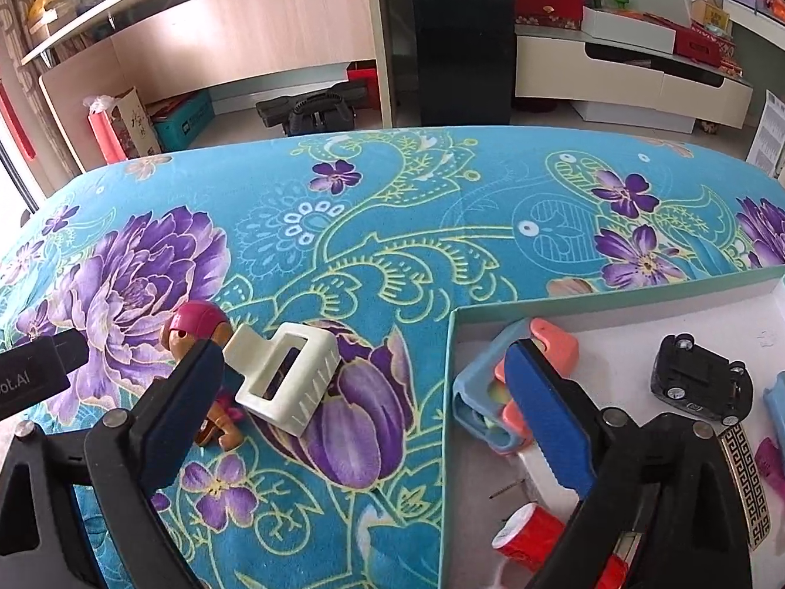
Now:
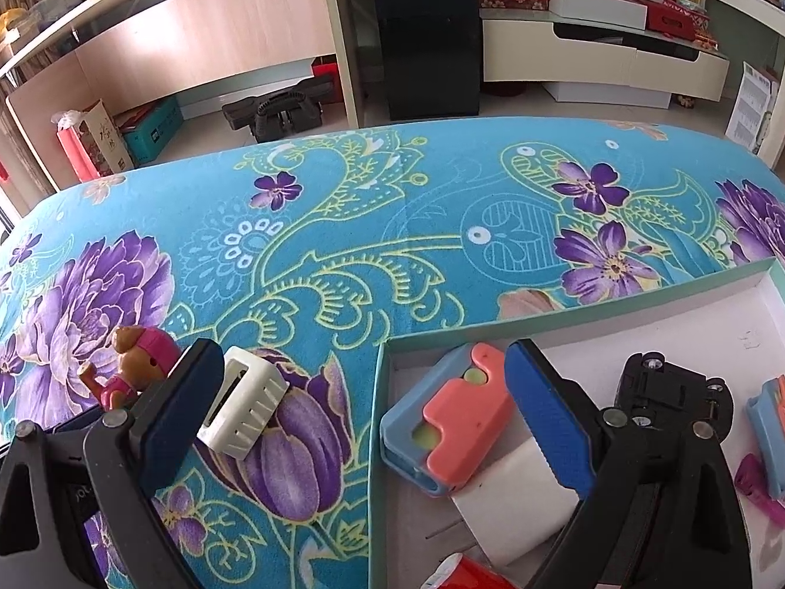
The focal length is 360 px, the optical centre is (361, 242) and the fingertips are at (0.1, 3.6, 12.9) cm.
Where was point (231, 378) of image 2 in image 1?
[284, 351]
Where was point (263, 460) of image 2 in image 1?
[323, 428]
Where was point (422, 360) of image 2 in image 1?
[483, 333]
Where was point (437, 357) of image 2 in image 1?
[499, 329]
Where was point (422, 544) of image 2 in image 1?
[482, 507]
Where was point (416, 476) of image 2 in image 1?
[487, 433]
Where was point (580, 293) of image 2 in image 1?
[618, 285]
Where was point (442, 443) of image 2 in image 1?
[512, 400]
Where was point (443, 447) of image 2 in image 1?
[513, 404]
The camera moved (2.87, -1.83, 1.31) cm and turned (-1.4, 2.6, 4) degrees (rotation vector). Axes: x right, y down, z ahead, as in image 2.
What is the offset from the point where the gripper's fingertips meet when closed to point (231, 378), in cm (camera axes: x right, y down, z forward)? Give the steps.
Match in image 1: (284, 351)
Lens distortion: too large to triangulate
Estimated depth ≈ 15.8 cm
Right of the camera ≈ -6.3 cm
Down from the camera ≈ 6.6 cm
From the fingertips = (right, down, depth) - fingertips = (-6.3, 6.6, 15.8) - (0.1, 3.6, 12.9) = (-6.4, 3.0, 2.9) cm
Between the fingers? no
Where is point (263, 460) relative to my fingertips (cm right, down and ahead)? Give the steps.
Match in image 1: (323, 428)
Lens distortion: too large to triangulate
Estimated depth ≈ 15.0 cm
Right of the camera ≈ -4.9 cm
Down from the camera ≈ 10.8 cm
From the fingertips = (right, down, depth) - fingertips = (-4.9, 10.8, 15.0) - (0.1, 3.6, 12.9) = (-5.0, 7.2, 2.1) cm
Between the fingers? no
